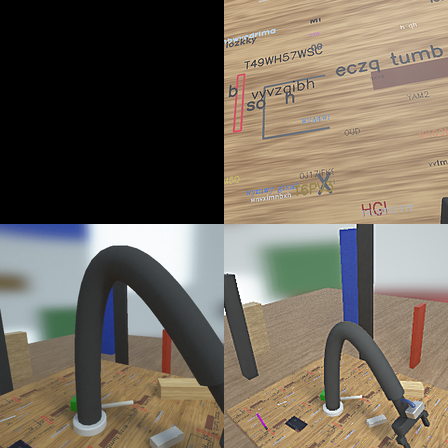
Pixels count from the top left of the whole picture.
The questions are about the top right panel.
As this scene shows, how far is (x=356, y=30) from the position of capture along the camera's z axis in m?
0.214

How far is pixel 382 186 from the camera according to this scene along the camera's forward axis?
16.2 cm

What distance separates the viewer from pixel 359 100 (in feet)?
0.618

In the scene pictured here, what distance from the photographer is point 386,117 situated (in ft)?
0.585

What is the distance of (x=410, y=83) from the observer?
18.4 cm

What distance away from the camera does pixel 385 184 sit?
0.162m

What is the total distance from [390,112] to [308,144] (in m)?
0.066

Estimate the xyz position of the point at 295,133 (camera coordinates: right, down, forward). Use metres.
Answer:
(-0.031, 0.016, 0.191)

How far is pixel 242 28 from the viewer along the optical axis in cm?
24.5

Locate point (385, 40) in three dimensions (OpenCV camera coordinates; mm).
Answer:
(42, -59, 203)

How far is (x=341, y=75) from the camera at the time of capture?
0.201 metres

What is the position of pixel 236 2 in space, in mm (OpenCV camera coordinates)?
(-103, -113, 261)

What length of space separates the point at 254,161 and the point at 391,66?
0.421 ft

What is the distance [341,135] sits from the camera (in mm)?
181
